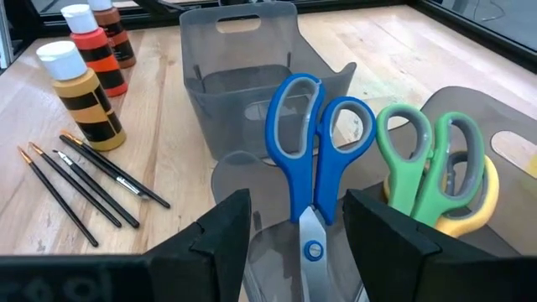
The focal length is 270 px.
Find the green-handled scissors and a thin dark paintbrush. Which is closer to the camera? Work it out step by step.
Green-handled scissors: pixel (420, 200), depth ≈ 16.5 cm
Thin dark paintbrush: pixel (28, 160), depth ≈ 26.4 cm
Comparison: 16.5 < 26.4
Answer: green-handled scissors
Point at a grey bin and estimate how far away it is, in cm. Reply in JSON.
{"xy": [239, 63], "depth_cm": 37.5}
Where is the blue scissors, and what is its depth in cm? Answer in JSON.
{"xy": [334, 158], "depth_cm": 17.3}
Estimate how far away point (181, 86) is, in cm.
36.0
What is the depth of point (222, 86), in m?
0.354
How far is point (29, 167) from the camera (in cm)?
26.0
